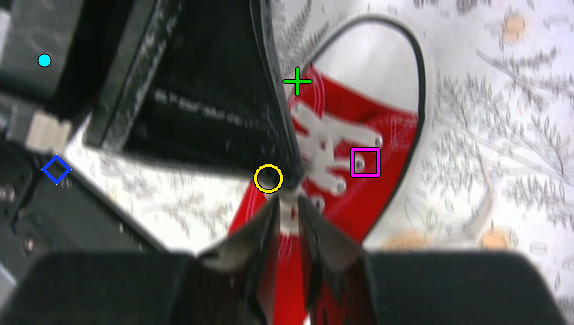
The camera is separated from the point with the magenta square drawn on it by 16.3 cm.
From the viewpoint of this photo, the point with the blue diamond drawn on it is 28.1 cm away.
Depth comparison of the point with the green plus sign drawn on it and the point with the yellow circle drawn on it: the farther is the point with the green plus sign drawn on it.
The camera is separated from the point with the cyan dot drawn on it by 6.1 cm.
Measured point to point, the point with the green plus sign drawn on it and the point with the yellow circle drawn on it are 7.9 cm apart.
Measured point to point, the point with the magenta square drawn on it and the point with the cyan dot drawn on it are 14.1 cm apart.
